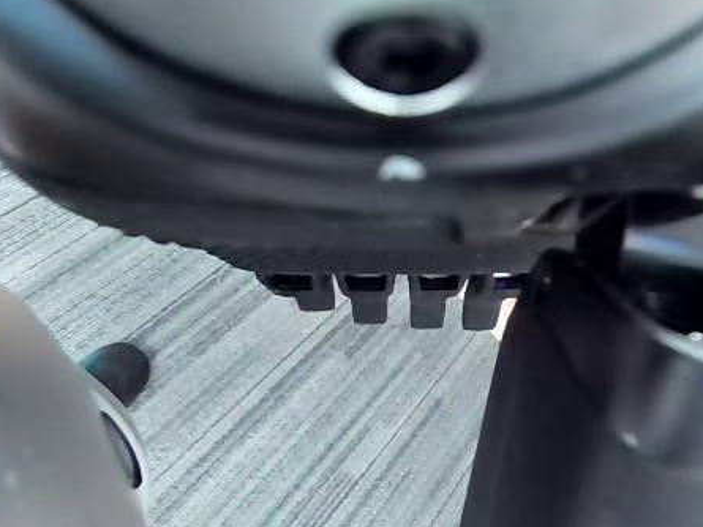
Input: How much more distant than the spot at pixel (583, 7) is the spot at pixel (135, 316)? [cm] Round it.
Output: 53
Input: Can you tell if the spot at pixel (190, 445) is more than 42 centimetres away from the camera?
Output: yes
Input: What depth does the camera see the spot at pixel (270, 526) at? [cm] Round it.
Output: 52
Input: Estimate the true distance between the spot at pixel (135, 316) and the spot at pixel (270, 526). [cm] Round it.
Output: 29
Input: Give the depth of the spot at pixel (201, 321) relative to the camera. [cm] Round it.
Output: 59
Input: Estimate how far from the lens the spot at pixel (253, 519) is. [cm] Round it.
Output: 52
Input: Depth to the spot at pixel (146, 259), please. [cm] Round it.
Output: 60
